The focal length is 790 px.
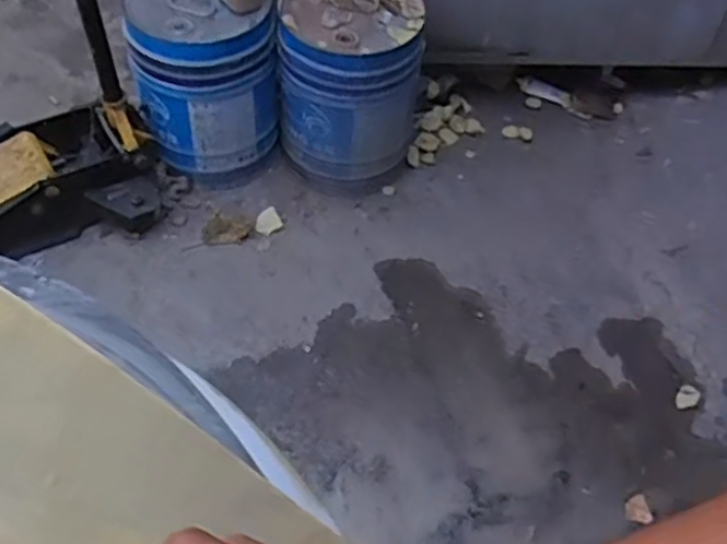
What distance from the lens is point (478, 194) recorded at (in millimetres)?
1583

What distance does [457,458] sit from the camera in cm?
123.0

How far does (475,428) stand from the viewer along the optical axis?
125.8 cm

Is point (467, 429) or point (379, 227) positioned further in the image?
point (379, 227)

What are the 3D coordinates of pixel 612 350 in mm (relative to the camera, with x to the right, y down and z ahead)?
(439, 138, 1374)

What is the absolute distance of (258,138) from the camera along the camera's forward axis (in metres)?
1.50

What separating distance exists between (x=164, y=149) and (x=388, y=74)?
446mm

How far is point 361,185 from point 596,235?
0.47m

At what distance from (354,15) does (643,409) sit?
32.77 inches

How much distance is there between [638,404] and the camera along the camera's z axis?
4.311ft

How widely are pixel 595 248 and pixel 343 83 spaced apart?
0.57 meters

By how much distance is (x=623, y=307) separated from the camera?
142.7cm

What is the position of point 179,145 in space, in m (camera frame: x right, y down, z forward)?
(-0.342, -0.235, 1.474)

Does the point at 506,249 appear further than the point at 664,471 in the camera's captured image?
Yes

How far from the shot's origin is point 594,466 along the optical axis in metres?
1.23

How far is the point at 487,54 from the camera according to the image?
1.64 meters

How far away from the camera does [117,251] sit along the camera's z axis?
57.34 inches

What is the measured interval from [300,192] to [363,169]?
136 millimetres

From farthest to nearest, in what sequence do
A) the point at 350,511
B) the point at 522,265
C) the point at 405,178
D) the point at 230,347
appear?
the point at 405,178, the point at 522,265, the point at 230,347, the point at 350,511

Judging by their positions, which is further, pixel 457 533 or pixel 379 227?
pixel 379 227

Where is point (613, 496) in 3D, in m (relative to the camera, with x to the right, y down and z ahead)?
(0.387, 0.347, 1.203)

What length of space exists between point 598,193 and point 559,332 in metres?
0.35

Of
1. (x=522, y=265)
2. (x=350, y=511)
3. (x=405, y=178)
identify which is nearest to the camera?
(x=350, y=511)
